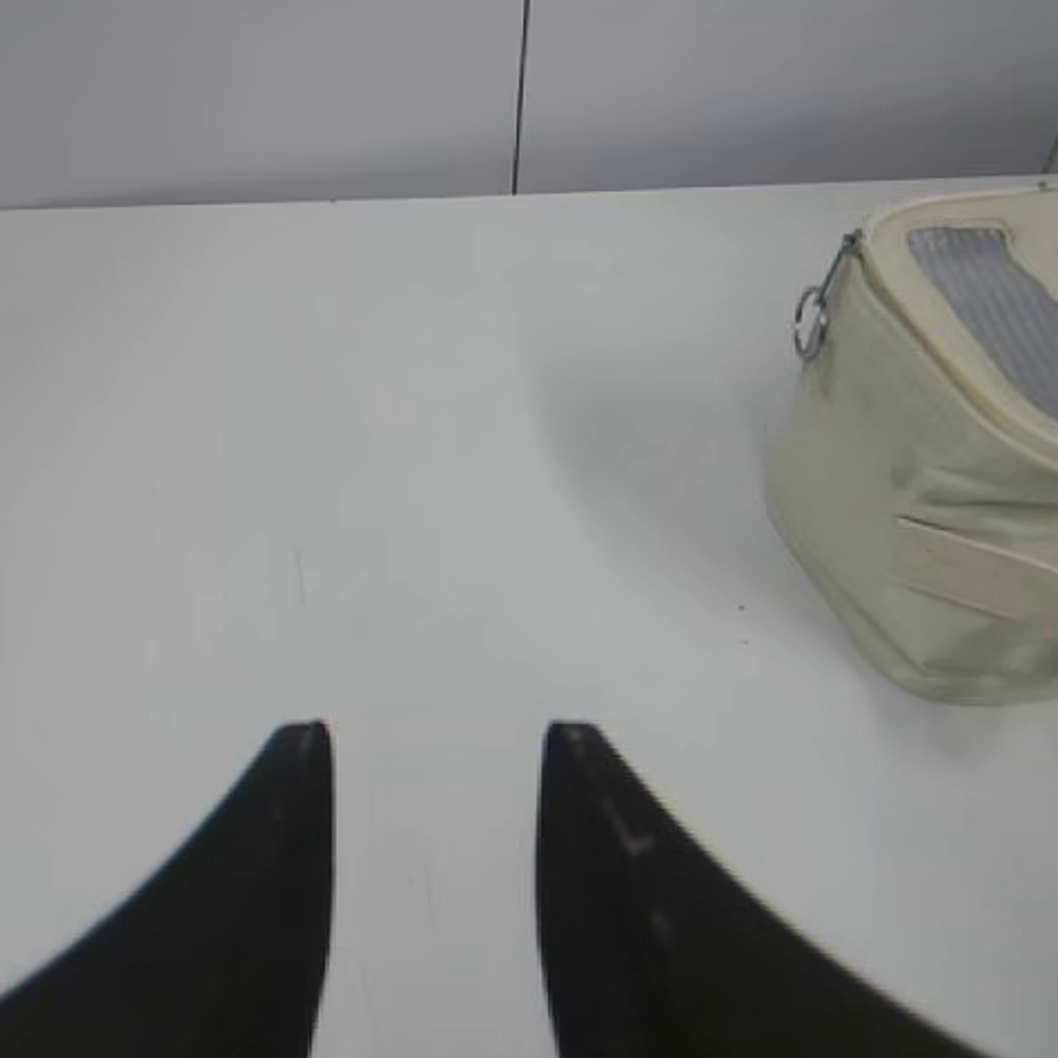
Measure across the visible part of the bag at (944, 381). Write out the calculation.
Actual size ≈ 19.6 cm
Endpoints: (944, 199), (944, 702)
Size in the image = 702 - 199 = 503 px
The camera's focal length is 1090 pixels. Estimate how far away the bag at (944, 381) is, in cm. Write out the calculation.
Distance = focal length × actual size / size in the image = 1090 × 19.6 / 503 = 42.5 cm
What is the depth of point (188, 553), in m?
0.497
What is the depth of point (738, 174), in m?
0.771
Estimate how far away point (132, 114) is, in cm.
70.4
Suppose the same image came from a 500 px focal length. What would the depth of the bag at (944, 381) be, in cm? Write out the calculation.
Distance = focal length × actual size / size in the image = 500 × 19.6 / 503 = 19.5 cm
